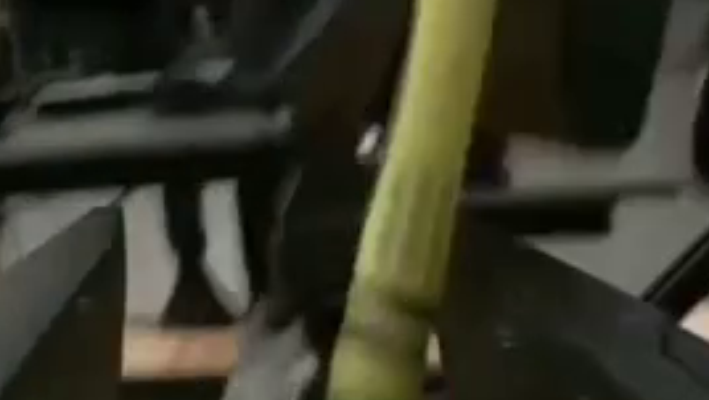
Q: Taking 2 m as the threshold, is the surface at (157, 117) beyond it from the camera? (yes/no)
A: No.
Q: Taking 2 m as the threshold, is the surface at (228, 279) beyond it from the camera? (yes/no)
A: Yes.
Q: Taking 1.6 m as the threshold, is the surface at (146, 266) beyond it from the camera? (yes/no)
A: Yes.
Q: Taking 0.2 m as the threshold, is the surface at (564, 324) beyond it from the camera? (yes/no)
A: No.
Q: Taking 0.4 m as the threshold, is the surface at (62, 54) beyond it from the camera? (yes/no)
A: No.
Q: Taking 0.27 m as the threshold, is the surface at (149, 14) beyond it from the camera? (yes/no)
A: No.
